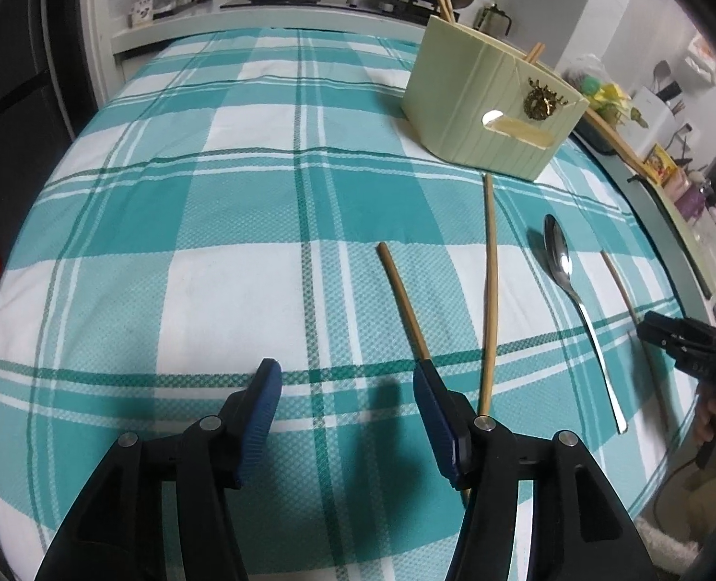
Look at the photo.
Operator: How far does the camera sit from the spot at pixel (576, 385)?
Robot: 0.162 m
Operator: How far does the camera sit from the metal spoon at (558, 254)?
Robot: 0.202 m
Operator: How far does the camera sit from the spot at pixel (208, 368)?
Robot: 0.124 m
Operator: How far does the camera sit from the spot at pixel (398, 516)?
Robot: 0.107 m
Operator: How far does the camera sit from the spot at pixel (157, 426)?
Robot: 0.103 m
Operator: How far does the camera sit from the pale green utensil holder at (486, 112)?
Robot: 0.202 m
